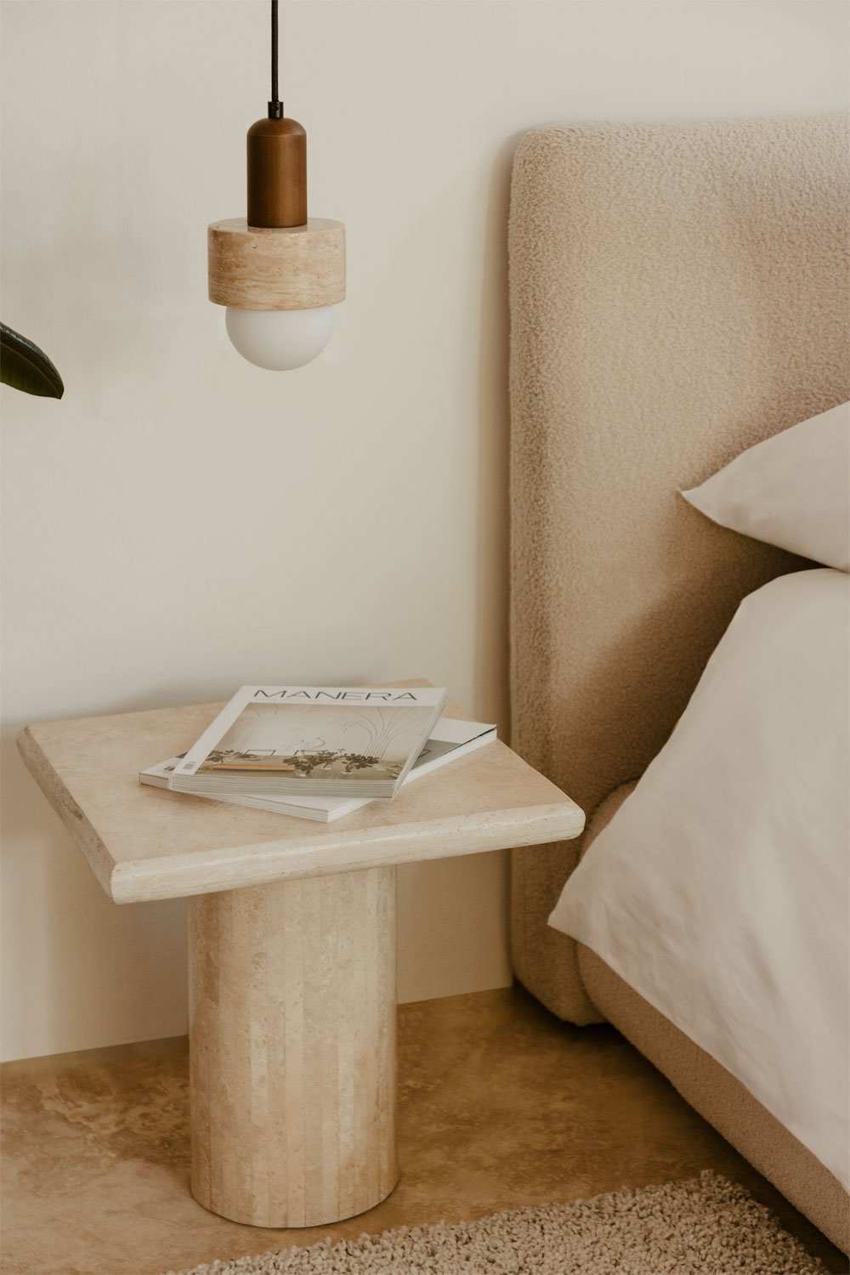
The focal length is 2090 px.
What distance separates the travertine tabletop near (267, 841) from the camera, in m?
1.707

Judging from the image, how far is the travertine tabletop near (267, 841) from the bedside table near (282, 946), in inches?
6.8

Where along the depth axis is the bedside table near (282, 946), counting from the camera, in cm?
184.4

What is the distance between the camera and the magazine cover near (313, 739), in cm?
184.2

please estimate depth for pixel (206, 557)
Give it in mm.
2078

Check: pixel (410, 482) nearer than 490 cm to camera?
yes

